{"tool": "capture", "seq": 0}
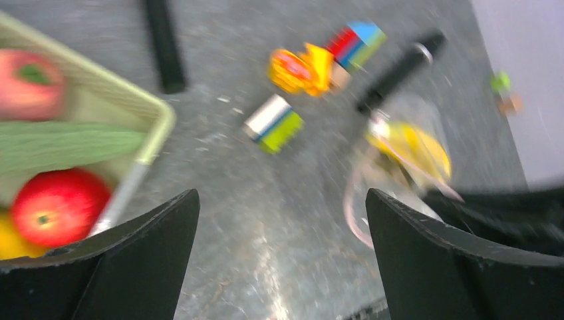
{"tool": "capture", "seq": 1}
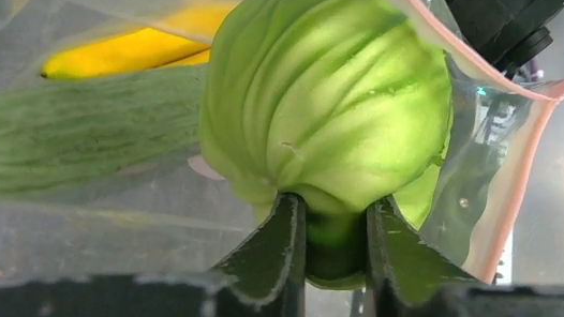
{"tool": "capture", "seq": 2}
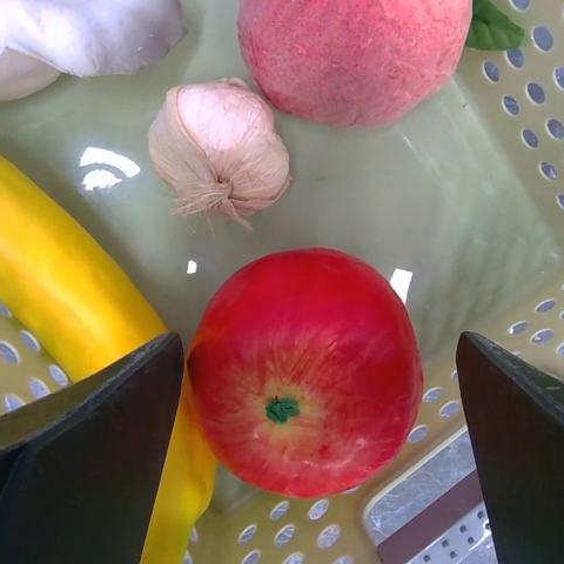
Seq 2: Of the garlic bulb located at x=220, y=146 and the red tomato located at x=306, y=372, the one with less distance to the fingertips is the red tomato.
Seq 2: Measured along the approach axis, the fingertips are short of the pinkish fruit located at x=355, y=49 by 2.5 inches.
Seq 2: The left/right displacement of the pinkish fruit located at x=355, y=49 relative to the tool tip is 0.4 inches right.
